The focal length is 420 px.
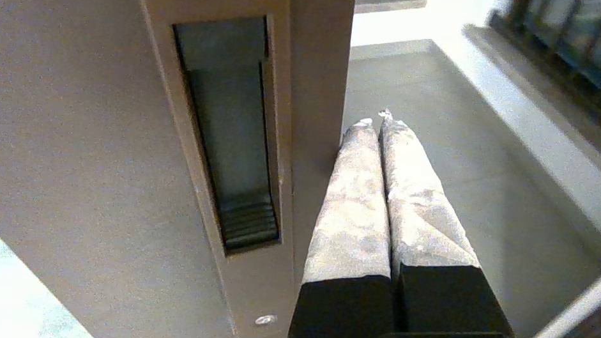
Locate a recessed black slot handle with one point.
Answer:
(229,131)

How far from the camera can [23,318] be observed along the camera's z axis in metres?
1.224

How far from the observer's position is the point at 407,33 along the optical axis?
2.021 metres

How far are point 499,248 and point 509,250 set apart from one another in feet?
0.105

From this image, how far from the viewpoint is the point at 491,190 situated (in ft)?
4.854

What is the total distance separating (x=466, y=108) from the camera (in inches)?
69.59

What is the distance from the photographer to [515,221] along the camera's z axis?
1.395m

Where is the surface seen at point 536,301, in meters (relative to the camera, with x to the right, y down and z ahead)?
(0.730, 0.413, 1.215)

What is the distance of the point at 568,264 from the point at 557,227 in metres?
0.145

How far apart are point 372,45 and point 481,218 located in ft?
3.453

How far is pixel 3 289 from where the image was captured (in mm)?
1275

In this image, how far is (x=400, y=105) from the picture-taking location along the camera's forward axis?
1.779 metres

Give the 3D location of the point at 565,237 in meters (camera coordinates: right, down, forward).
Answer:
(0.922, 0.239, 1.348)

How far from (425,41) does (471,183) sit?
90.9 centimetres

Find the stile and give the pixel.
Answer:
(90,131)

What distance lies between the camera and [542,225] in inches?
54.31

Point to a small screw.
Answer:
[265,320]
